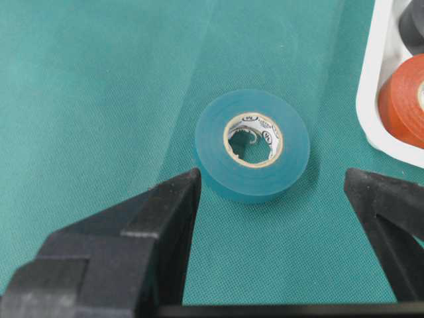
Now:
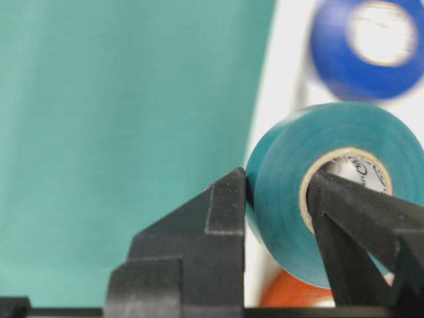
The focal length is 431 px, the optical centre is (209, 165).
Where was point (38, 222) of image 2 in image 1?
[239, 15]
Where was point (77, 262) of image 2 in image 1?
[259, 42]
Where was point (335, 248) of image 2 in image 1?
on the gripper
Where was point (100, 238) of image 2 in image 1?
[275, 33]
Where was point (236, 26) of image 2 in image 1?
out of view
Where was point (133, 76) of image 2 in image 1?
out of view
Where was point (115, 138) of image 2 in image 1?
out of view
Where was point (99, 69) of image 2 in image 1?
out of view
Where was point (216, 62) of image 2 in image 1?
out of view
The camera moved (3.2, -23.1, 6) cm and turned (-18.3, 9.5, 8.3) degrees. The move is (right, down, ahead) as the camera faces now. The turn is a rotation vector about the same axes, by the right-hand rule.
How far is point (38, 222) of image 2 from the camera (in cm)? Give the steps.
Same point in image 1: (239, 15)
Lens distortion: small
Corrected for the turn = (239, 15) rotated by (18.3, -9.5, -8.3) degrees = (128, -165)
Shift in y = -165 - 222 = -387 px
Pixels from centre = -165 - 165 = -330 px
Depth = (focal length * move down - pixels from centre * move ahead) / shift = (431 * (-23.1) - (-330) * 6) / (-387) = (-9956.1 - (-1980)) / (-387) = -7976.1 / (-387) = 20.6 cm
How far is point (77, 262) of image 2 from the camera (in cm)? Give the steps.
Same point in image 1: (259, 42)
Lens distortion: small
Corrected for the turn = (259, 42) rotated by (18.3, -9.5, -8.3) degrees = (157, -129)
Shift in y = -129 - 262 = -391 px
Pixels from centre = -129 - 165 = -294 px
Depth = (focal length * move down - pixels from centre * move ahead) / shift = (431 * (-23.1) - (-294) * 6) / (-391) = (-9956.1 - (-1764)) / (-391) = -8192.1 / (-391) = 21.0 cm
